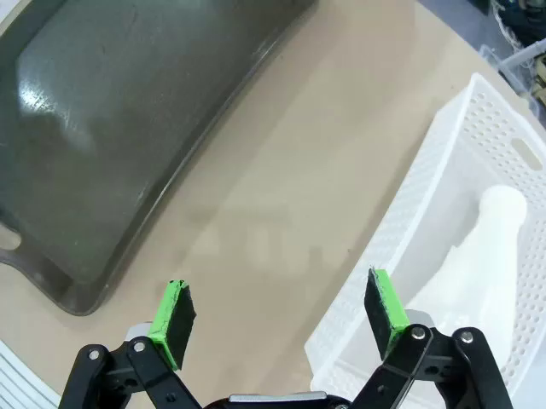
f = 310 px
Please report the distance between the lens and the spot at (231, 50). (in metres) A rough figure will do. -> 0.25
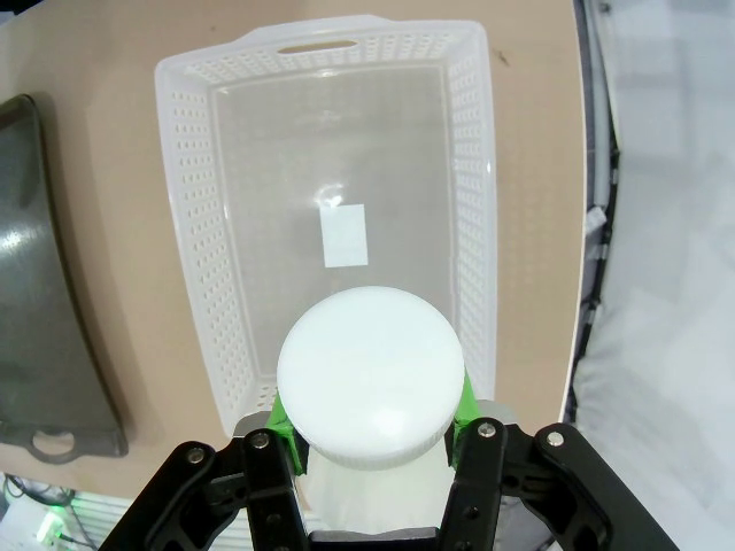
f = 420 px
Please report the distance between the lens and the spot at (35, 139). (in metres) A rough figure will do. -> 0.28
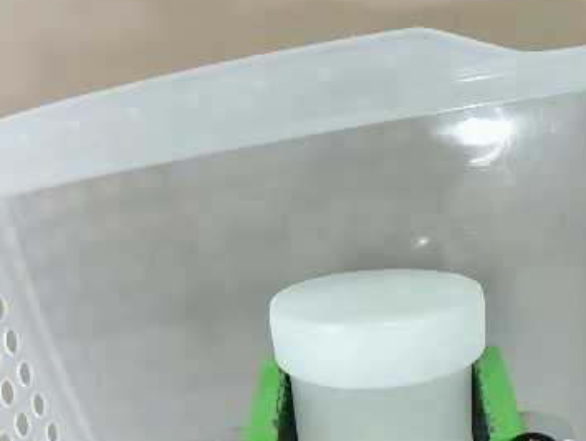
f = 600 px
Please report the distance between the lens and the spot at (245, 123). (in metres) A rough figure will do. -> 0.09
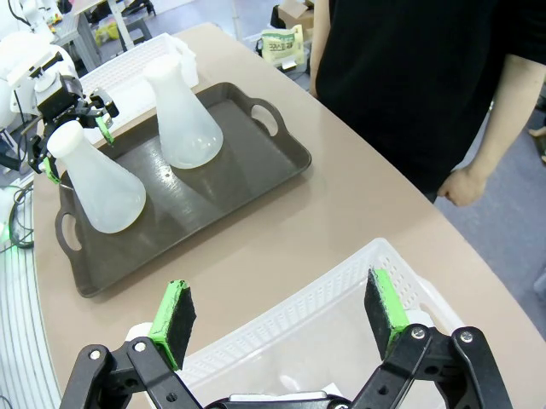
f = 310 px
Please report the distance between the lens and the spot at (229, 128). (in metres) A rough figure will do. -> 0.52
